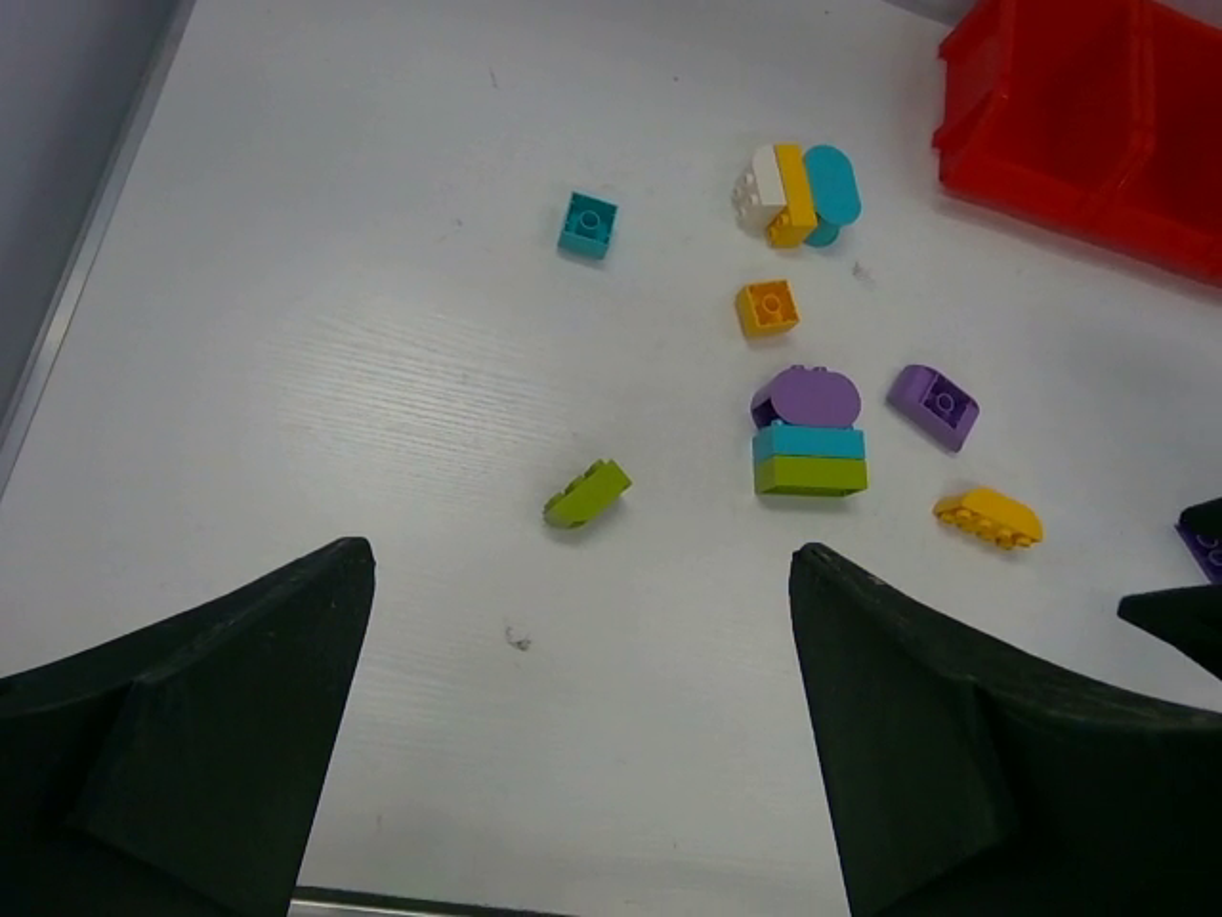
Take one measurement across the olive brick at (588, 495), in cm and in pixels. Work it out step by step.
Actual size ≈ 5.2 cm
Endpoints: (552, 526), (621, 469)
Apparent size = sqrt((621 - 552)^2 + (526 - 469)^2) = 89 px
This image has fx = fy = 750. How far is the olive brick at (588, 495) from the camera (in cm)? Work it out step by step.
Distance = focal length * actual size / apparent size = 750 * 5.2 / 89 = 43.8 cm
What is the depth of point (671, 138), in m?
0.530
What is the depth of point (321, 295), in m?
0.450
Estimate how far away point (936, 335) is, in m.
0.543
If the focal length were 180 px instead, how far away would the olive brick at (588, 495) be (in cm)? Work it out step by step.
Distance = focal length * actual size / apparent size = 180 * 5.2 / 89 = 10.5 cm
